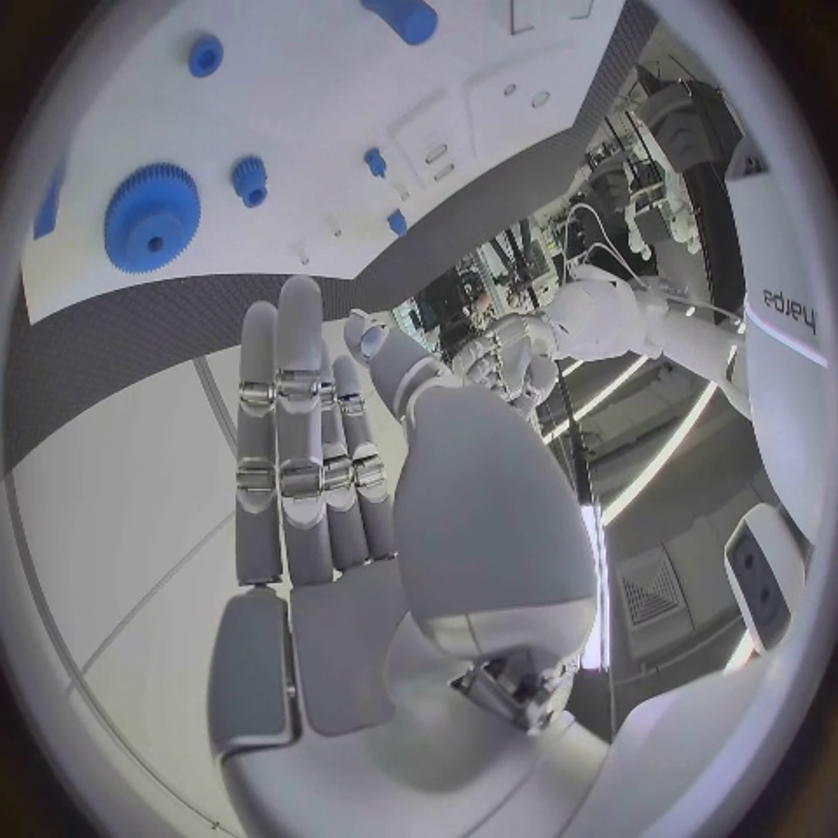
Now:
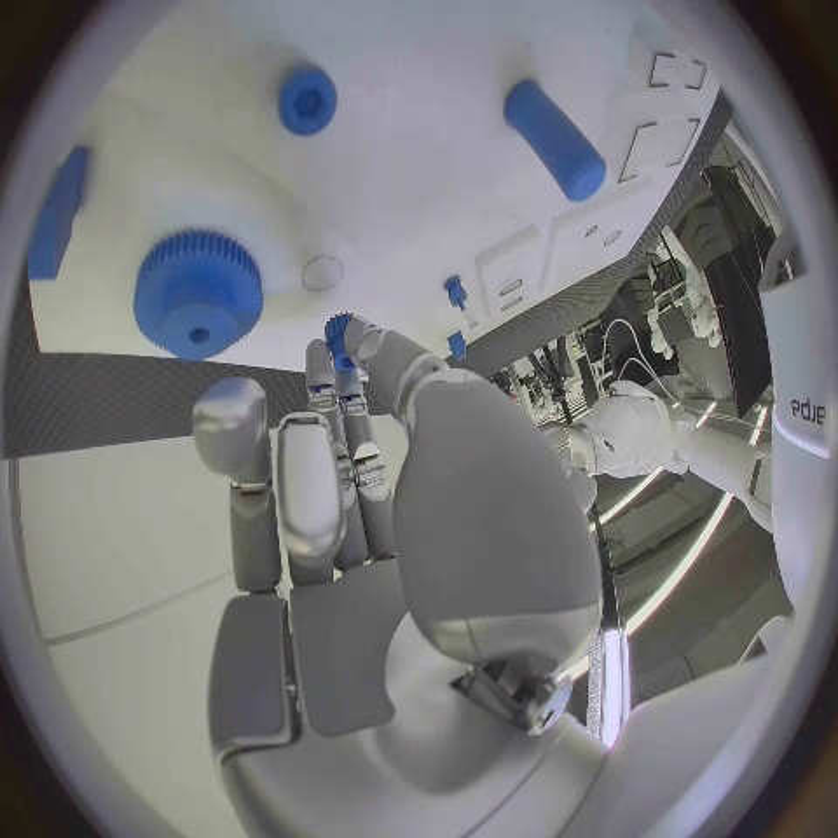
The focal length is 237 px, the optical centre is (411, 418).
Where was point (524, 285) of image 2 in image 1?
[451, 151]
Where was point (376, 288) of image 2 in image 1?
[297, 174]
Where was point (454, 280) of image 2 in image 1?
[373, 152]
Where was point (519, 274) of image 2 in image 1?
[441, 139]
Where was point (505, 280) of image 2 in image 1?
[426, 146]
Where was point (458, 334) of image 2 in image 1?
[397, 213]
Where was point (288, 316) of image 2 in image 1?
[226, 216]
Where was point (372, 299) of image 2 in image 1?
[297, 184]
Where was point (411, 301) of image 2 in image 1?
[335, 180]
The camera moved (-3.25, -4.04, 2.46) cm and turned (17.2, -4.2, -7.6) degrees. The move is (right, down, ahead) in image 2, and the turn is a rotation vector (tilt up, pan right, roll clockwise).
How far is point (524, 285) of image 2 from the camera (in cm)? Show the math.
In image 1: (451, 151)
Lens distortion: too large to triangulate
Depth by eye ≈ 20.9 cm
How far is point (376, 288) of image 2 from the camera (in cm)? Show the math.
In image 1: (297, 174)
Lens distortion: too large to triangulate
Depth by eye ≈ 14.5 cm
